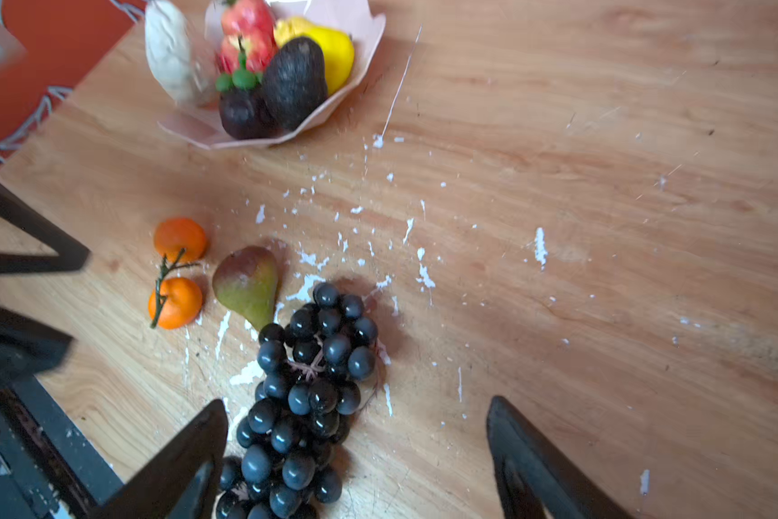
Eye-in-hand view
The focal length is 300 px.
Q: With y measured upward from the image's bottom edge, which of the avocado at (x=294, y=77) or the dark round fruit at (x=361, y=363) comes first when sorting by y ascending?
A: the dark round fruit
Q: Does the wrinkled yellow fruit at (x=333, y=41) miss out on being the less distant of it and the dark round fruit at (x=361, y=363) from the lens?
A: yes
